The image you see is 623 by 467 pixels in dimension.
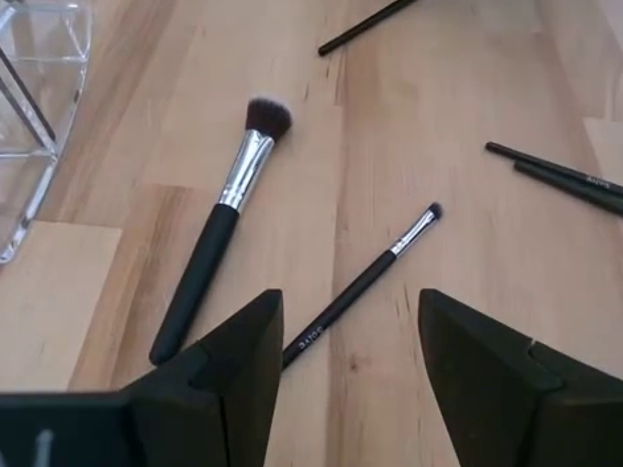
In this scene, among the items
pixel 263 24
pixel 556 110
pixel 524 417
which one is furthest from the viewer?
pixel 263 24

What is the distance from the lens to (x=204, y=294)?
0.554 feet

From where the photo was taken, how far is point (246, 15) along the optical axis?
0.894 feet

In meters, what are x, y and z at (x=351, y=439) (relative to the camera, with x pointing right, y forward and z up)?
(0.014, 0.147, -0.071)

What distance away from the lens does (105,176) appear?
0.199 m

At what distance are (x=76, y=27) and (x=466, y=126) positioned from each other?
233mm

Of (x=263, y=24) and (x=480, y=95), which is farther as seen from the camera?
(x=263, y=24)

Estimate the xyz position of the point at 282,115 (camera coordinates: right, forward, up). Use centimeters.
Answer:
(-1.5, 21.6, 5.9)

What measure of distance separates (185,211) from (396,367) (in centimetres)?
11.1

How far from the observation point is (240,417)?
6.7 centimetres

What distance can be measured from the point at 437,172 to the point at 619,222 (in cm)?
9.1

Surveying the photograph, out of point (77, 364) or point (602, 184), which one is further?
point (602, 184)

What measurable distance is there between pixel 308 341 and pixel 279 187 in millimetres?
76

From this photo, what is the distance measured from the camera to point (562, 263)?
191mm

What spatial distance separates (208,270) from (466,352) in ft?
0.381

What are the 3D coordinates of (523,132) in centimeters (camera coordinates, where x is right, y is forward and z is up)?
(11.6, 23.3, 5.5)

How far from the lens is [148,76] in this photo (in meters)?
0.237

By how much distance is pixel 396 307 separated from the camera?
17.4 cm

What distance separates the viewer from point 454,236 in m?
0.195

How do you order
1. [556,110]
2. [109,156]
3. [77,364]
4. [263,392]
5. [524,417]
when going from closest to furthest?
[524,417]
[263,392]
[77,364]
[109,156]
[556,110]

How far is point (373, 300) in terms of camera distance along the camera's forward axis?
17.5cm

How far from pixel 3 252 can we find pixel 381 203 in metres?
0.163
